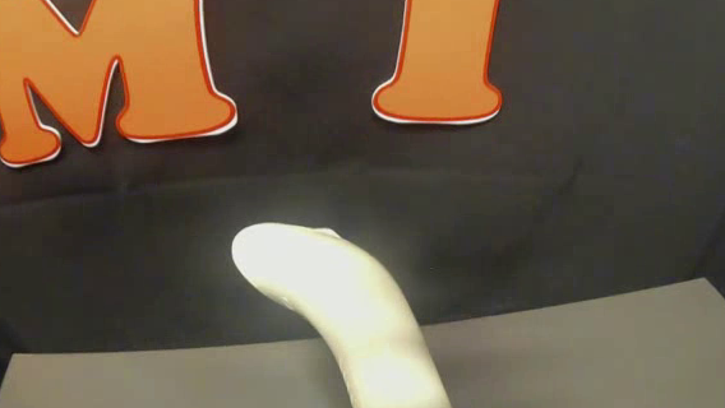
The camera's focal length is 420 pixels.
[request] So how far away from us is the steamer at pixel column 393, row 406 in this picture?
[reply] 12.1 cm
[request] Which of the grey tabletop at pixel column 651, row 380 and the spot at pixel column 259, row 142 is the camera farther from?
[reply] The spot at pixel column 259, row 142
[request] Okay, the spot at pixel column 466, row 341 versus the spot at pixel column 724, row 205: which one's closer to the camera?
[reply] The spot at pixel column 466, row 341
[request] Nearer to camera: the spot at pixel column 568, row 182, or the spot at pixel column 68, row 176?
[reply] The spot at pixel column 68, row 176
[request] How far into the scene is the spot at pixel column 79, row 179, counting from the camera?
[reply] 49.4 cm
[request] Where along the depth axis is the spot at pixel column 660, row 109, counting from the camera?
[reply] 51.4 cm
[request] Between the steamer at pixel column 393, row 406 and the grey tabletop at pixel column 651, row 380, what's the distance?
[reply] 15.4 cm
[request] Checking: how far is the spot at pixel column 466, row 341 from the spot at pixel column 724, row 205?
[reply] 79.7 cm
